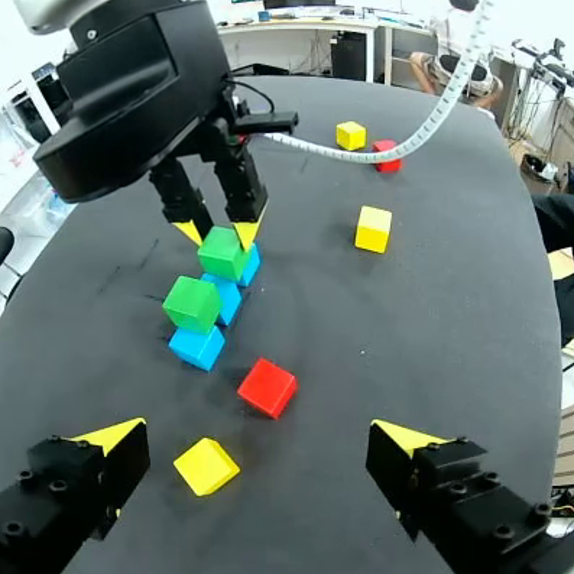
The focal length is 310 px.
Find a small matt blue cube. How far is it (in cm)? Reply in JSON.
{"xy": [200, 349], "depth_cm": 22.6}
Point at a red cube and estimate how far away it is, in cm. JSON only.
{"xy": [266, 386], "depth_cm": 20.6}
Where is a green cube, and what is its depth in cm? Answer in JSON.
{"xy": [221, 256], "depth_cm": 22.3}
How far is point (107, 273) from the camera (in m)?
0.33
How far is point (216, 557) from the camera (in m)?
0.17
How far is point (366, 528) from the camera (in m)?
0.17
